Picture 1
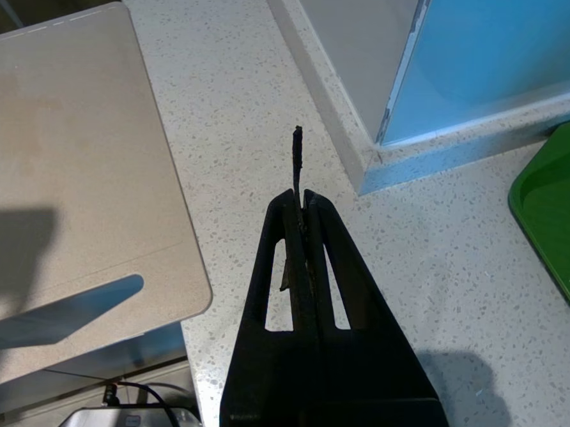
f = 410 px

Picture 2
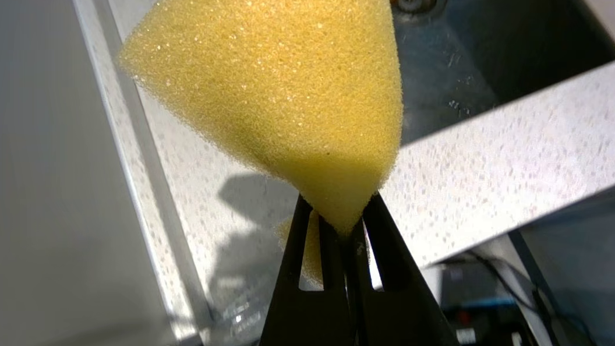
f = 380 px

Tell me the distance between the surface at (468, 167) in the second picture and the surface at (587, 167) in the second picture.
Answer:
Approximately 103 mm
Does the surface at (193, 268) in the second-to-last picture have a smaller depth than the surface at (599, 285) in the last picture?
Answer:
Yes
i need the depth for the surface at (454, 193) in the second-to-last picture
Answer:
Approximately 374 mm
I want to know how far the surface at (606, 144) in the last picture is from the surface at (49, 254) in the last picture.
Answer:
Approximately 435 mm
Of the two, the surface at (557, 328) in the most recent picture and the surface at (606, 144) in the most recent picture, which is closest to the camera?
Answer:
The surface at (606, 144) in the most recent picture
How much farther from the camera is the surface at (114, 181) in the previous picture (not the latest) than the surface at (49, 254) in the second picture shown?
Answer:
164 mm
